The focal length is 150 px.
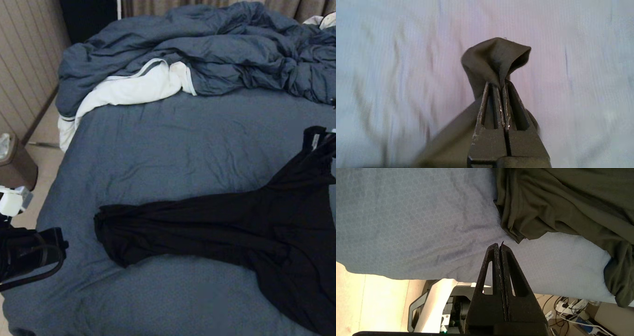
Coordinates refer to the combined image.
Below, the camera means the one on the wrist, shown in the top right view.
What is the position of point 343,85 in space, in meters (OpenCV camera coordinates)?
(-0.270, 0.002, 0.283)

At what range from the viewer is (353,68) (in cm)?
28.9

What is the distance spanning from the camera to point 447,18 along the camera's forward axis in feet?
1.058

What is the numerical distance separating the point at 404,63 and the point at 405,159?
0.180 metres

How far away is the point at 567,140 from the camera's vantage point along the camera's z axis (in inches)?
11.06

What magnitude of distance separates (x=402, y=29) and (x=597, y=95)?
16.75 inches

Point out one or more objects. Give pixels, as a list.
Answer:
- garment (496, 58)

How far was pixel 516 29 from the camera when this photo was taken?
12.98 inches

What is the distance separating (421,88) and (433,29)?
0.130m

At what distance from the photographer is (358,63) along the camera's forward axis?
0.292m

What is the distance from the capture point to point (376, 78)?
288 millimetres

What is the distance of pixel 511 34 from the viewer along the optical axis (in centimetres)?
32.7

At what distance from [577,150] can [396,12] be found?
453 millimetres

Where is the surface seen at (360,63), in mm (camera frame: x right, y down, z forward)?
(-245, -41, 292)

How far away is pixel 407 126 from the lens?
275 mm
